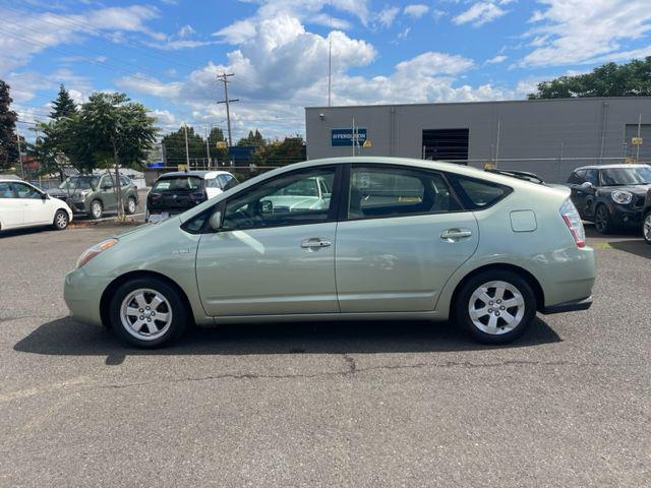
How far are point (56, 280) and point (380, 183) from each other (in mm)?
5629

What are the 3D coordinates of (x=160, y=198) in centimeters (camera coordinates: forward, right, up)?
(1117, -387, 106)

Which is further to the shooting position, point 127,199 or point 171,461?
point 127,199

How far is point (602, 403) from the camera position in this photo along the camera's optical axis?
320cm

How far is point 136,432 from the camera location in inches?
119

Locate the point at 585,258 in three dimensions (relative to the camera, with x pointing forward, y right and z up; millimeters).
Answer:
(4148, 2258, -128)

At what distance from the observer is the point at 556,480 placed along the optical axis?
246 cm

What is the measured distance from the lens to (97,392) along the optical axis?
3.55 m

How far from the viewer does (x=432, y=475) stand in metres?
2.53

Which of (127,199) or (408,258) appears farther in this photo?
(127,199)

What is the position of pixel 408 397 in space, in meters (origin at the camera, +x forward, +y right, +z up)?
(3.36, 0.58, -1.08)

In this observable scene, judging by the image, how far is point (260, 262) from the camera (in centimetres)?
409

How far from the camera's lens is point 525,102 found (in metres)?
29.3

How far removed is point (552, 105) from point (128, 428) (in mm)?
31932

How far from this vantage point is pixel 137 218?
1727 centimetres

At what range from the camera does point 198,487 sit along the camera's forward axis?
2.49 metres

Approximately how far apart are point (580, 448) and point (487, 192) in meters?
2.21

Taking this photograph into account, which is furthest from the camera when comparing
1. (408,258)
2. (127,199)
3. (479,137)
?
(479,137)

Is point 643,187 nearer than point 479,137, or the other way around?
point 643,187

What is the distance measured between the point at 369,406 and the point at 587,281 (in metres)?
2.32

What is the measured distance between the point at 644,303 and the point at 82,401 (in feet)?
18.6

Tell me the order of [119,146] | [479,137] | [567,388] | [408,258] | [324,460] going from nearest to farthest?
[324,460]
[567,388]
[408,258]
[119,146]
[479,137]

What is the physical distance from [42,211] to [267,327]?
11.8 meters
